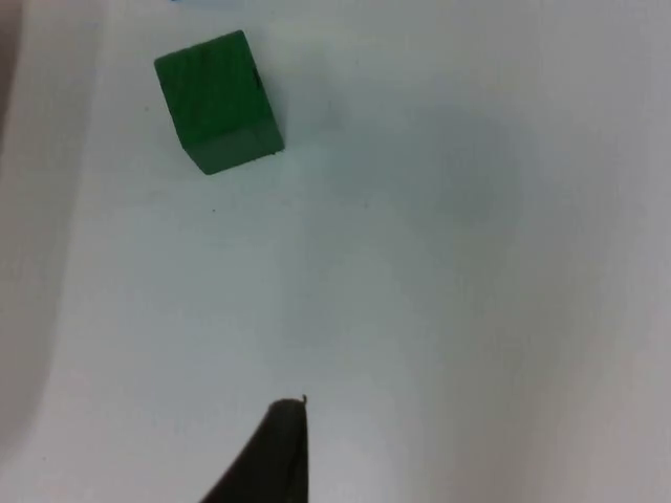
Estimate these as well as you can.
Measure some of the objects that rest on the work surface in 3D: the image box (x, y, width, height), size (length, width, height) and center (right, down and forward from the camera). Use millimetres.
1. green cube: [154, 30, 130, 145]; [53, 48, 50]; [-61, -76, 352] mm

